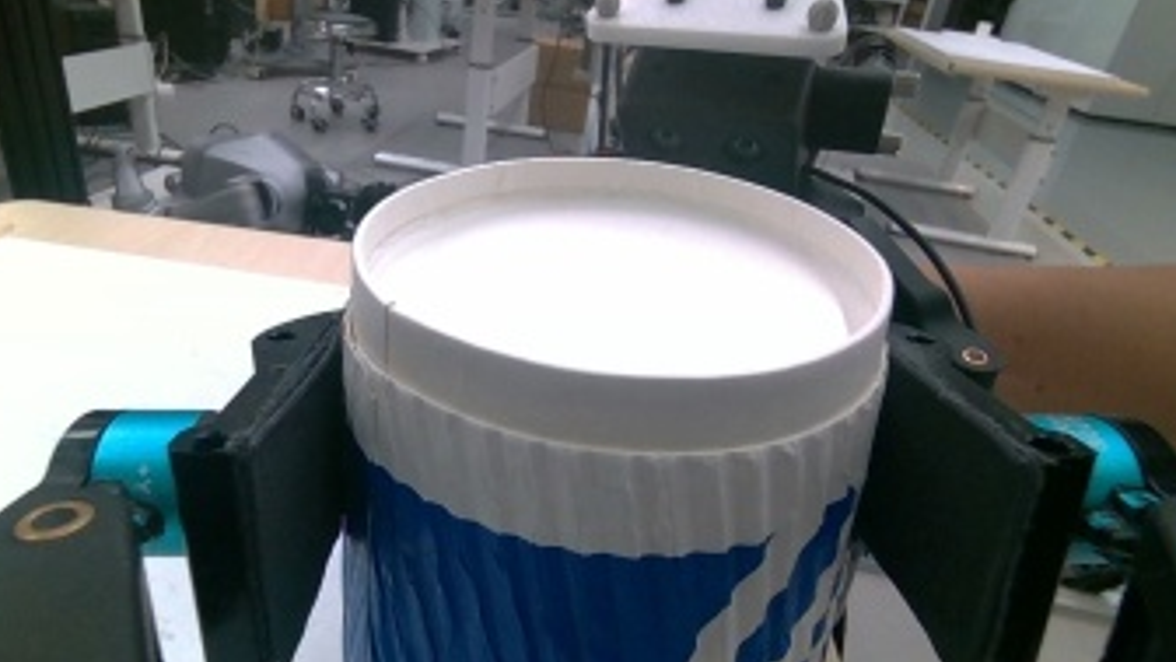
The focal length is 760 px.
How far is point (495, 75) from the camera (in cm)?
259.5
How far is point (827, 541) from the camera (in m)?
0.081
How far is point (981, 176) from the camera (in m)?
3.255
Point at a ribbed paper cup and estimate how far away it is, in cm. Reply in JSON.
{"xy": [617, 313], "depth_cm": 8.4}
